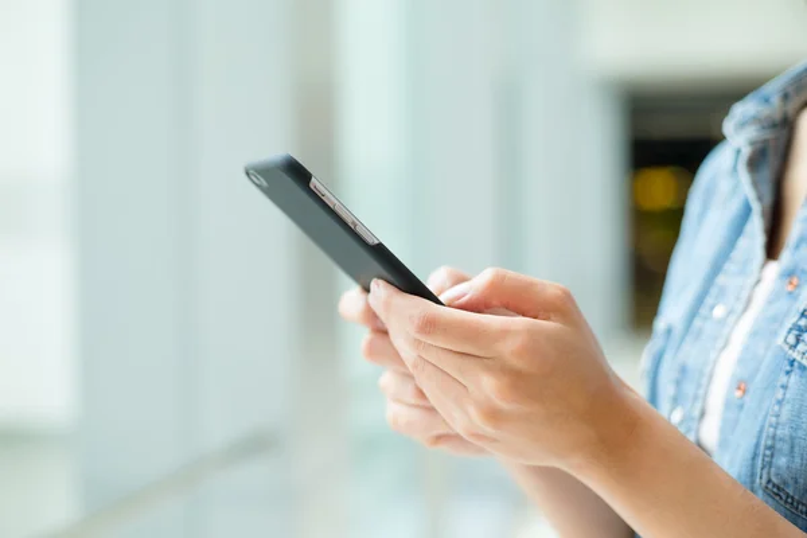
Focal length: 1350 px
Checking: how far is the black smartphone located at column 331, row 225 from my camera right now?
672 mm
